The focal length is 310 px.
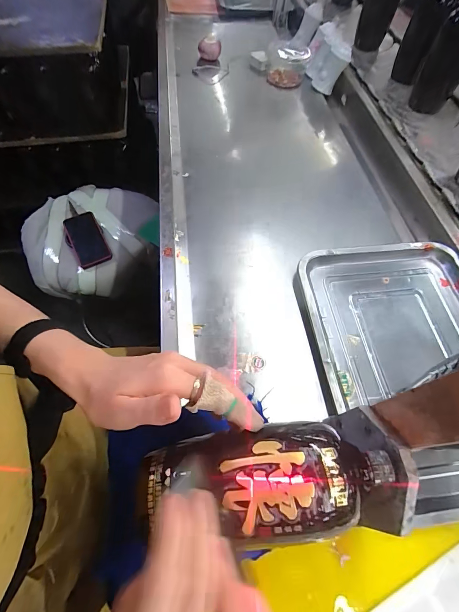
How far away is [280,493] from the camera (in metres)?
0.23

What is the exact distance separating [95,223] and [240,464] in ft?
2.47

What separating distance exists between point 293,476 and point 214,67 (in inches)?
39.08

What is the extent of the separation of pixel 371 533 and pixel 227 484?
0.650 feet

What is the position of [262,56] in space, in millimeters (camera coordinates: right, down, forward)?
(93, -718, 841)

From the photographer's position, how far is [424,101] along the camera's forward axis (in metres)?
0.71

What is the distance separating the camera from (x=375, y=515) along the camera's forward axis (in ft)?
0.91

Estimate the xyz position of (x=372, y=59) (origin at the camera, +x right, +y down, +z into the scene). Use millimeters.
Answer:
(428, -742, 888)

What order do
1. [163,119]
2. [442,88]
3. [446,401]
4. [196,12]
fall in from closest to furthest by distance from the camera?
[446,401], [442,88], [163,119], [196,12]

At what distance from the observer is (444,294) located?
482 mm

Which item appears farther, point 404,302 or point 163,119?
point 163,119

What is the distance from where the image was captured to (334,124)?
880mm

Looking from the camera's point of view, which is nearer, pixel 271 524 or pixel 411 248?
pixel 271 524

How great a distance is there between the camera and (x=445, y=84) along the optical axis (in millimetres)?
673

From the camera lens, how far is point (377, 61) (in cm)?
89.5

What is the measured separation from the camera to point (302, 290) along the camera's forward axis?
0.45 metres

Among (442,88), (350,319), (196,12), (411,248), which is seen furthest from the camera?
(196,12)

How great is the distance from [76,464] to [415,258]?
56.0 cm

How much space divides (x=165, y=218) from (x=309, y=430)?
1.333 feet

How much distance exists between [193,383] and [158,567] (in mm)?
117

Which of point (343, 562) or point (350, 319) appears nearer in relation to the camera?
point (343, 562)

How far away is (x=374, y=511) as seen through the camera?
0.28m

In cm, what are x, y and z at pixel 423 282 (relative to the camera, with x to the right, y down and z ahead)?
(30.6, -4.0, 49.1)
